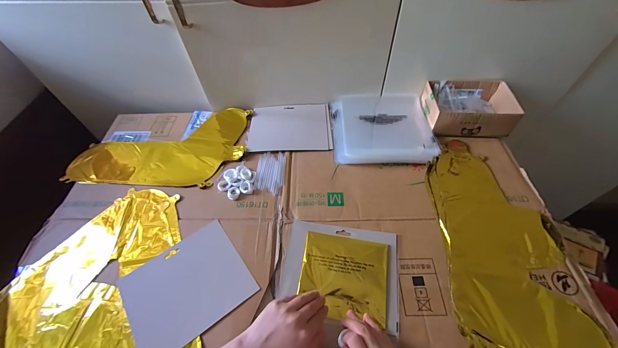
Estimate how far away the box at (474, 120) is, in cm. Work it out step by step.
Endpoints: (422, 110), (523, 110)
Actual size ≈ 23.8 cm
Apparent size = 523 − 422 = 101 px
Focal length ≈ 270 px
Distance = focal length × actual size / apparent size = 270 × 23.8 / 101 = 63.6 cm
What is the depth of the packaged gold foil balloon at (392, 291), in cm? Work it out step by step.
Endpoints: (276, 291), (399, 291)
Actual size ≈ 21.4 cm
Apparent size = 399 − 276 = 123 px
Distance = focal length × actual size / apparent size = 270 × 21.4 / 123 = 47.0 cm
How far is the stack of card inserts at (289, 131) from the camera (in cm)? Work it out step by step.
Endpoints: (248, 129), (330, 127)
Actual size ≈ 20.5 cm
Apparent size = √((330 − 248)² + (129 − 127)²) = 82 px
Distance = focal length × actual size / apparent size = 270 × 20.5 / 82 = 67.5 cm
